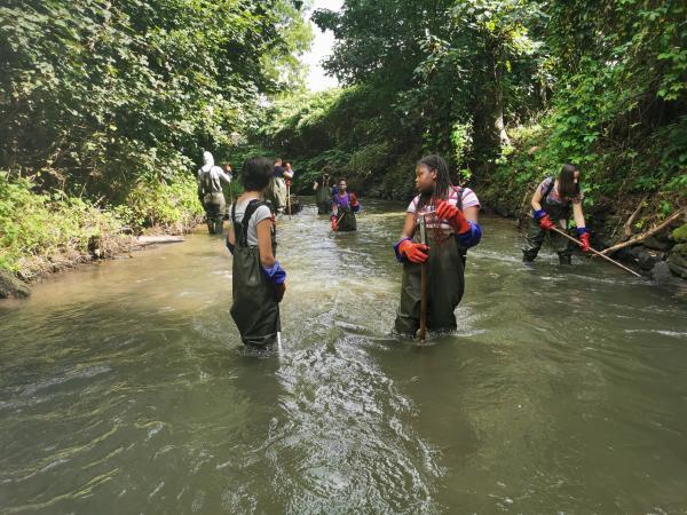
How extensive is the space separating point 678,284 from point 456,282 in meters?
3.73

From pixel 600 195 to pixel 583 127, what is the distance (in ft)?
4.47

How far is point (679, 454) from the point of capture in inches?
104

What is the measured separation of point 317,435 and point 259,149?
31892mm

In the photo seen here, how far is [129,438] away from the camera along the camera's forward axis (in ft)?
9.76

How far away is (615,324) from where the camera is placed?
486 centimetres

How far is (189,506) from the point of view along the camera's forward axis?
7.73 ft

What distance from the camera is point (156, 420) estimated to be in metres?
3.19

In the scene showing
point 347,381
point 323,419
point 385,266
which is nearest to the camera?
point 323,419

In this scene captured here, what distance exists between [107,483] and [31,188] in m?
7.76

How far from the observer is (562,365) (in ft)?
12.9

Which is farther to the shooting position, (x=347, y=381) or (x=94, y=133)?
(x=94, y=133)

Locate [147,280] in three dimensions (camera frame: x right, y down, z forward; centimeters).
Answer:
(-297, 36, 722)

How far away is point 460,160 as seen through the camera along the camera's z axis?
15.2 m

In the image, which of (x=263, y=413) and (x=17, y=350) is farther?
(x=17, y=350)

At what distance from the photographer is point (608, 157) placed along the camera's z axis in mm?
8492

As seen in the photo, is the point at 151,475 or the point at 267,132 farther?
the point at 267,132

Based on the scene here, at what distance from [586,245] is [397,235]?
5295 millimetres

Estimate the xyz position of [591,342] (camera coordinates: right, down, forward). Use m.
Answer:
(2.28, 0.79, 4.40)

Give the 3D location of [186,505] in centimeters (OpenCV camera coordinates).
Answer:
(-78, 123, 237)

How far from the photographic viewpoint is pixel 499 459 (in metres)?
2.66

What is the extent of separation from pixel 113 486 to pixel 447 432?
1913 millimetres

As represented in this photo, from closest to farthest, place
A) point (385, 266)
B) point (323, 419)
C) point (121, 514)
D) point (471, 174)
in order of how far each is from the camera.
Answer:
1. point (121, 514)
2. point (323, 419)
3. point (385, 266)
4. point (471, 174)
